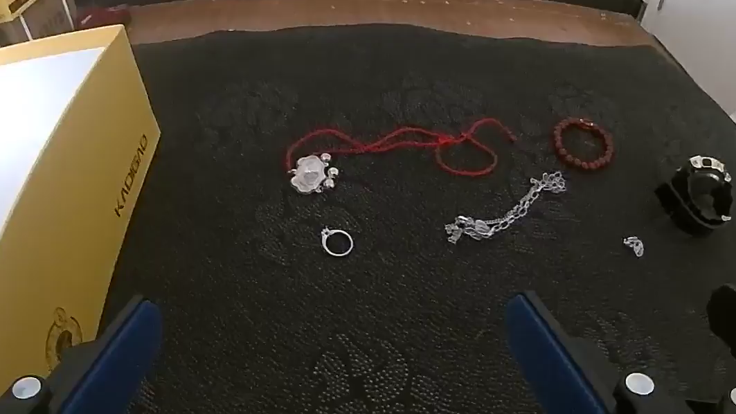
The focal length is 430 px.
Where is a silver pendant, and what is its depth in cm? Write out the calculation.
Position in the image: (313, 175)
Opposite edges: (291, 177), (338, 170)
Apparent size = √((338 - 291)² + (177 - 170)²) = 48 px
Actual size ≈ 3.4 cm
Distance = focal length · actual size / apparent size = 430 · 3.4 / 48 = 30.5 cm
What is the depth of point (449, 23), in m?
1.332
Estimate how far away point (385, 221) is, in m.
0.281
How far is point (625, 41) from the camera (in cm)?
132.5
